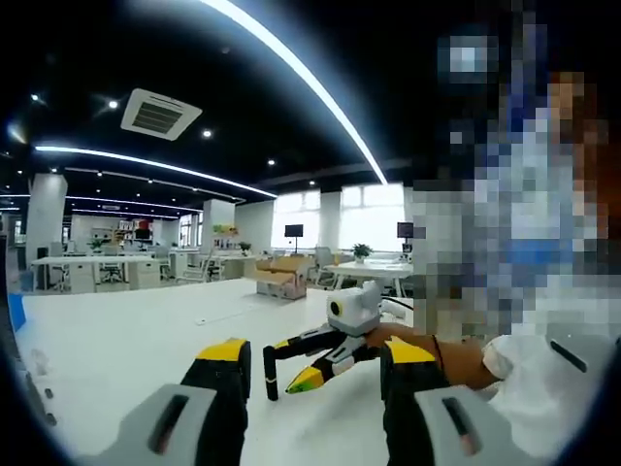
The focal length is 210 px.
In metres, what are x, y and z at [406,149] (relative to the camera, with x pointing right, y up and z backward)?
(1.740, 1.838, -3.327)

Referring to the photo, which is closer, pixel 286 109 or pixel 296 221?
pixel 286 109

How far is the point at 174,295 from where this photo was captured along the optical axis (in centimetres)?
79.3

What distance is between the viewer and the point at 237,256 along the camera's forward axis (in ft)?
13.430

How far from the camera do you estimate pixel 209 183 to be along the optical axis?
4938 millimetres

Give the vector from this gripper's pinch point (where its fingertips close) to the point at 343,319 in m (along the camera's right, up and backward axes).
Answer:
(0.045, -0.063, -0.172)

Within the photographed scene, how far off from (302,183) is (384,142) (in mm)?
2784

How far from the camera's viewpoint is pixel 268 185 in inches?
209.42

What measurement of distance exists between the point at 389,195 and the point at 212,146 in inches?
159.47

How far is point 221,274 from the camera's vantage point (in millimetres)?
4134

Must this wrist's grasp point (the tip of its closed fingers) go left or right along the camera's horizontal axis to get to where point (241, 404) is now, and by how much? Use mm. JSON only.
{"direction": "left", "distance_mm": 27}

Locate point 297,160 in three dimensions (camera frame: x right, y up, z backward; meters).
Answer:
(-0.373, 1.794, -4.081)

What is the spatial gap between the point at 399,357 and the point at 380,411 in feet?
0.861

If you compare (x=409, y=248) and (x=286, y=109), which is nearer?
(x=286, y=109)

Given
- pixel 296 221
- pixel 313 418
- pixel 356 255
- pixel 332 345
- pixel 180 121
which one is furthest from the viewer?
pixel 296 221

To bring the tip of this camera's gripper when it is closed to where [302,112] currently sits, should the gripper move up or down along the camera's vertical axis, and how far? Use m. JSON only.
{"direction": "up", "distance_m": 1.948}

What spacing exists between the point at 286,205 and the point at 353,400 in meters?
5.896

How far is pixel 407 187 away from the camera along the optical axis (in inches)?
176.42

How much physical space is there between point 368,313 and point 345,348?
2.48 inches

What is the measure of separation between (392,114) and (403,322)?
2923mm

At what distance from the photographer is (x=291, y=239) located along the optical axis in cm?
569.7

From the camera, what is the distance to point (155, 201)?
5047 millimetres

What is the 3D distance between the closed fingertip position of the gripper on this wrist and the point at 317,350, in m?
0.229

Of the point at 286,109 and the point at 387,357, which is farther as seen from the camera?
the point at 286,109

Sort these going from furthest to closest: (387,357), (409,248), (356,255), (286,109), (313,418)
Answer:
(409,248) → (356,255) → (286,109) → (313,418) → (387,357)

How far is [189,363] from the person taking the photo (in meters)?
0.322

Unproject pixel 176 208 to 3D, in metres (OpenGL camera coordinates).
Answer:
(-4.523, 1.206, -5.488)
